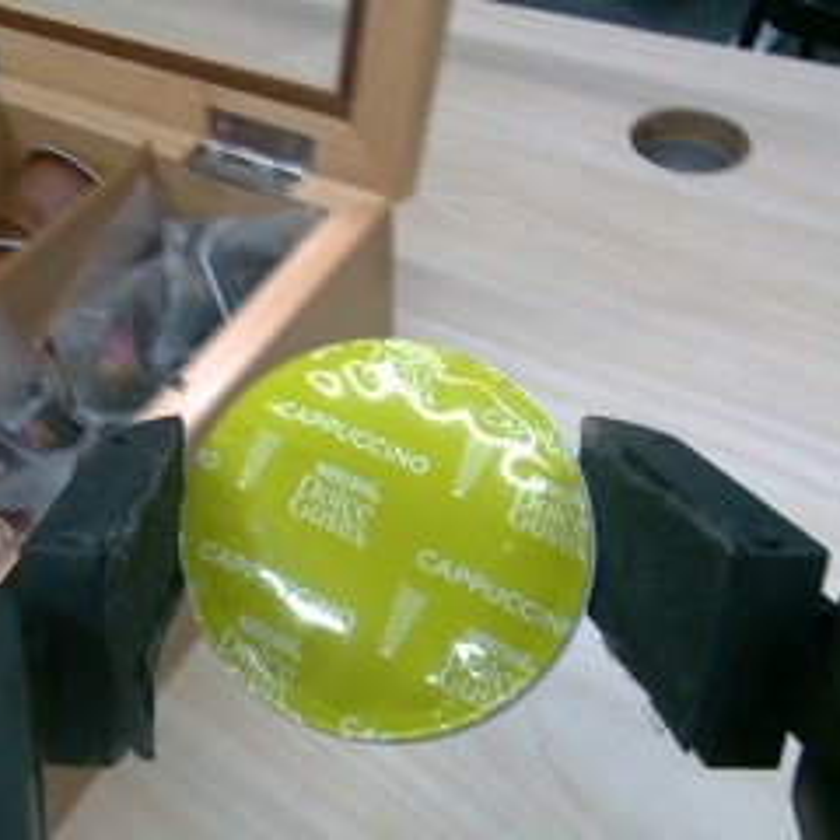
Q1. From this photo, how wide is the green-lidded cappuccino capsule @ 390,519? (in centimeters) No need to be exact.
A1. 5 centimeters

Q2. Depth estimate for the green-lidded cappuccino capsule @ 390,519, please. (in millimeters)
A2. 83 millimeters

